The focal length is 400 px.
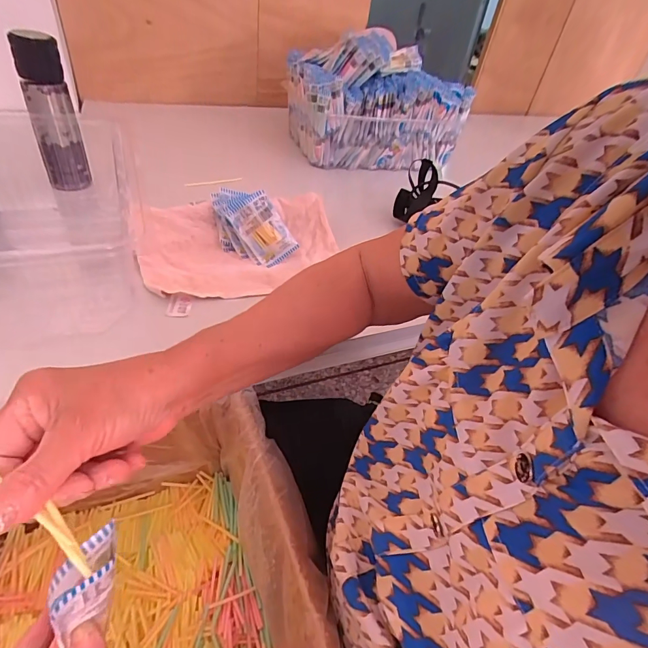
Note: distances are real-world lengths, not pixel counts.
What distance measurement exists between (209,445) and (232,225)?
12.98 inches

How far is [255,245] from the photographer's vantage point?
614 mm

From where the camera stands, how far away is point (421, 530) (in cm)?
26.9

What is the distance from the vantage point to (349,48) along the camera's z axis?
2.886 ft

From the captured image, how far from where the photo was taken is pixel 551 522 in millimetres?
196

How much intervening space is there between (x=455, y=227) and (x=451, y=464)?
0.16m

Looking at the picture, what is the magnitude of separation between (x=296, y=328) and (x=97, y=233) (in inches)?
19.95

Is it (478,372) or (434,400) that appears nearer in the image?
(478,372)

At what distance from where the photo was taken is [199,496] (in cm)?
49.1

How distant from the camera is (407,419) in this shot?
0.31 m

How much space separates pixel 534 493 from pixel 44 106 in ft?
2.78

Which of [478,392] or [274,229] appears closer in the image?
[478,392]

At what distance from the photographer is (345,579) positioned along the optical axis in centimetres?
27.2

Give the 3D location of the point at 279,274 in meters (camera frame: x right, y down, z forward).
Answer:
(-0.067, -0.074, 0.598)

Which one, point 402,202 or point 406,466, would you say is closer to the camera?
point 406,466

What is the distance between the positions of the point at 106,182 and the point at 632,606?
0.86 metres

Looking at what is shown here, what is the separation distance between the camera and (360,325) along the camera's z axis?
1.206 ft

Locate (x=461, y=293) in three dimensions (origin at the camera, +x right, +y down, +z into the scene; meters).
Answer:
(0.099, -0.022, 0.287)

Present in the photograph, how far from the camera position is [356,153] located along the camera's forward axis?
0.98 meters

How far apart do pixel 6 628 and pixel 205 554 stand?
7.04 inches

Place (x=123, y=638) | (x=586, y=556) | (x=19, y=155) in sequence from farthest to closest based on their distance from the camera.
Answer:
1. (x=19, y=155)
2. (x=123, y=638)
3. (x=586, y=556)

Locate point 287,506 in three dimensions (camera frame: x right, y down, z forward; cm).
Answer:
(-3.1, 15.5, 33.8)

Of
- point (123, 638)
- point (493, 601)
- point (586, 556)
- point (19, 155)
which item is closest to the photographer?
point (586, 556)
